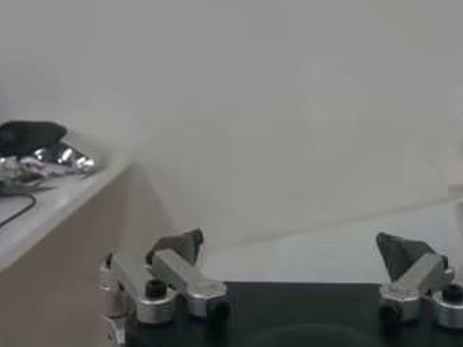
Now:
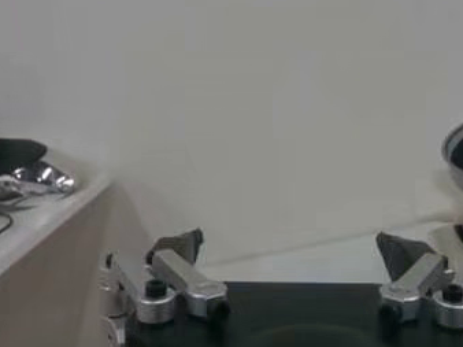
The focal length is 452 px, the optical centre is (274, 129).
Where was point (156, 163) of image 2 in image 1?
[175, 144]
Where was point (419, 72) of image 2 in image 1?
[440, 46]
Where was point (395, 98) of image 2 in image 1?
[415, 73]
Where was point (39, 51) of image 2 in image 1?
[55, 33]
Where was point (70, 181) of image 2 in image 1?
[90, 162]
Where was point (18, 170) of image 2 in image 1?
[39, 152]
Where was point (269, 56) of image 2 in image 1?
[286, 34]
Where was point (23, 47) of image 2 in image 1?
[40, 29]
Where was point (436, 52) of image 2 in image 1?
[457, 26]
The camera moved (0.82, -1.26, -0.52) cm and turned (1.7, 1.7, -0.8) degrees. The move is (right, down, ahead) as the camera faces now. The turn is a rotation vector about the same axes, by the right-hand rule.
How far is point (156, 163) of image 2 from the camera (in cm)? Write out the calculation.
In image 1: (175, 144)
Lens distortion: small
With the camera's turn undone = (175, 144) rotated by (-1.7, -1.7, 0.8) degrees = (160, 156)
Disparity in y = 156 - 163 = -7 px, too small to triangulate
Depth by eye ~ 75.9 cm
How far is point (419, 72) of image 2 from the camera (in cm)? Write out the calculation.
In image 1: (440, 46)
Lens distortion: small
With the camera's turn undone = (440, 46) rotated by (-1.7, -1.7, 0.8) degrees = (425, 63)
Disparity in y = 63 - 72 = -9 px, too small to triangulate
Depth by eye ~ 70.1 cm
